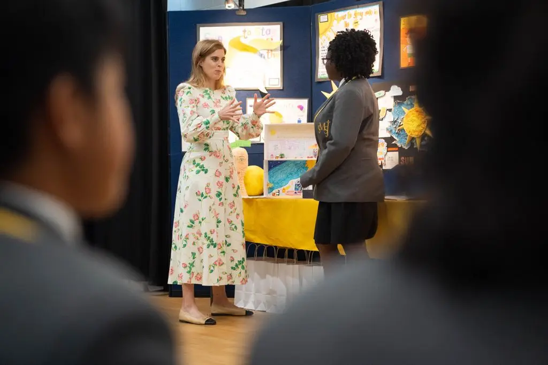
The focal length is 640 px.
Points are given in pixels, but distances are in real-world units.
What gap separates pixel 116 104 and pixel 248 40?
13.6 feet

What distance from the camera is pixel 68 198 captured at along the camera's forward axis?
0.49 metres

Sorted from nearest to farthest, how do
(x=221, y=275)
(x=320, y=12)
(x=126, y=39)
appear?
(x=126, y=39), (x=221, y=275), (x=320, y=12)

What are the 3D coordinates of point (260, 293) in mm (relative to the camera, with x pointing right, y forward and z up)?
(-84, 3930, -685)

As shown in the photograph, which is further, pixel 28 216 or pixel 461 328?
pixel 28 216

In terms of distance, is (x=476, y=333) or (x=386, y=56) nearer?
(x=476, y=333)

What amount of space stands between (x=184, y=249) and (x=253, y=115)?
2.83 ft

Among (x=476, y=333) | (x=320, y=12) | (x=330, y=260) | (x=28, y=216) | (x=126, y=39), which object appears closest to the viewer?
(x=476, y=333)

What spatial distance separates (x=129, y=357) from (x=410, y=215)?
189 millimetres

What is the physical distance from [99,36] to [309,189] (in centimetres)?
313

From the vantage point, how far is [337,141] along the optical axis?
2.71 metres

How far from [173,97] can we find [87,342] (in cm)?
446

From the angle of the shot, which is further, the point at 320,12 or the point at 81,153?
the point at 320,12

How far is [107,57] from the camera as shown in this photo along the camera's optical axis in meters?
0.50

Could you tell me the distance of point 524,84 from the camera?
33 cm

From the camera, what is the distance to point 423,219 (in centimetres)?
35

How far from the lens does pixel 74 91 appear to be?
0.48 m

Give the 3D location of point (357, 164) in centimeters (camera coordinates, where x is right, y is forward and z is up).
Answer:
(36, 274, 8)

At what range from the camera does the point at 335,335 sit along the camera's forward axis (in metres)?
0.33

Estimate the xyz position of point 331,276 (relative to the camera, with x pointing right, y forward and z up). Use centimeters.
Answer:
(3, 36, -5)

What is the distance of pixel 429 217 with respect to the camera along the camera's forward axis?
35 centimetres

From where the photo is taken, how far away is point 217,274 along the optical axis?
3.53 m

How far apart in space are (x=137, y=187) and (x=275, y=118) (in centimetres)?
146
